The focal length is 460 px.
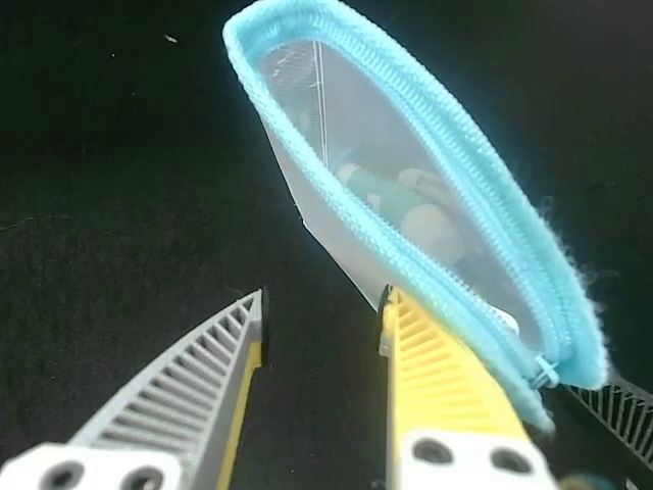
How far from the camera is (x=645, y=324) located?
1.037 ft

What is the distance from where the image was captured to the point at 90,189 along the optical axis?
0.33m

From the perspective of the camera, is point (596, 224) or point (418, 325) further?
point (596, 224)

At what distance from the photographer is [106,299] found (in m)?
0.30

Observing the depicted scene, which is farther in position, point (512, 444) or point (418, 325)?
point (418, 325)

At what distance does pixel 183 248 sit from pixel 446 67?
0.25 m

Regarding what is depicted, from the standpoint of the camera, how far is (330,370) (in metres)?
0.29

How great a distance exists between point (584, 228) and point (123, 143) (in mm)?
339

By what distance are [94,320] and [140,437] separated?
244 millimetres

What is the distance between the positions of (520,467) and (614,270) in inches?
12.13

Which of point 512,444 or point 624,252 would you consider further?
point 624,252

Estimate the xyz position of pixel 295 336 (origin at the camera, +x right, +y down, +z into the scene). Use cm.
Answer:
(-1.3, 6.3, 30.0)

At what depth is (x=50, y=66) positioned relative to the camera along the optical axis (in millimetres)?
357

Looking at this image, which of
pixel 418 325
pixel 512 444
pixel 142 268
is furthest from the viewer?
pixel 142 268

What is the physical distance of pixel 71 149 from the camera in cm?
33.5

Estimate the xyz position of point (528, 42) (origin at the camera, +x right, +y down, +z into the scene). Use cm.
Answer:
(17.9, -16.5, 39.2)

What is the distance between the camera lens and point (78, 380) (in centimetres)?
28.4

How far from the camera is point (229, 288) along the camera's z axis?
0.31 m

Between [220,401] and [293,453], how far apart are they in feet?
0.68

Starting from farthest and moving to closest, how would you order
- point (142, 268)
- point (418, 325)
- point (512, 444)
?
point (142, 268) > point (418, 325) > point (512, 444)

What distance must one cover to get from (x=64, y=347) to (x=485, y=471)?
285 mm

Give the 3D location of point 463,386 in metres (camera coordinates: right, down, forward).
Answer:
(0.030, 0.030, 0.096)

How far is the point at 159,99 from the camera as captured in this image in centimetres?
35.3
